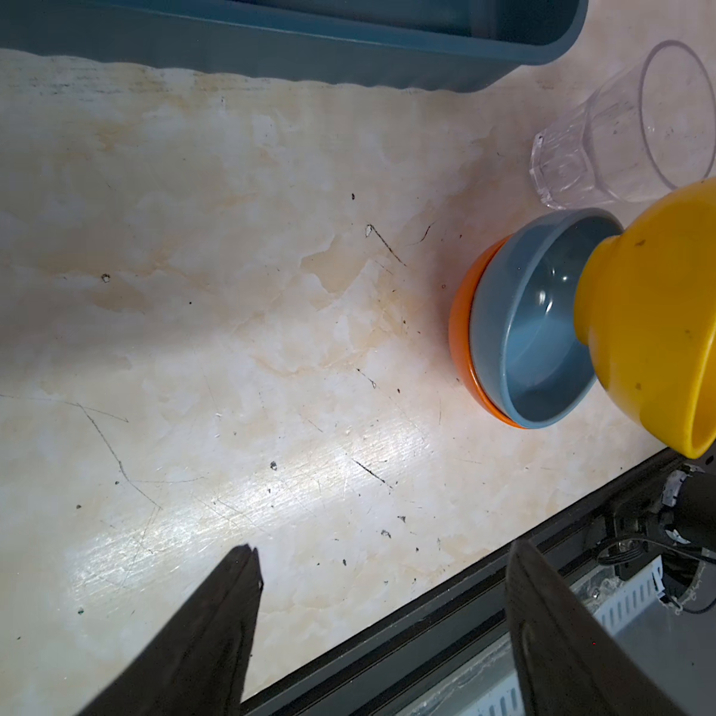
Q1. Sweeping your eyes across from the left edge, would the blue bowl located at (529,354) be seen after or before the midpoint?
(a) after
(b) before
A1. (a)

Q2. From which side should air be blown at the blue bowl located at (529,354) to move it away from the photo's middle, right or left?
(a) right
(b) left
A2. (b)

